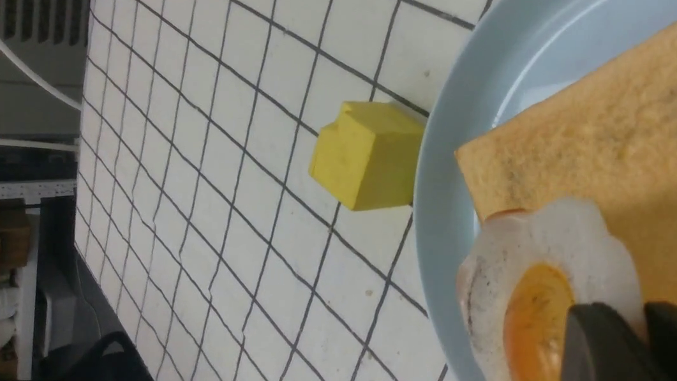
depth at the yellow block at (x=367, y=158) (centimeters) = 23
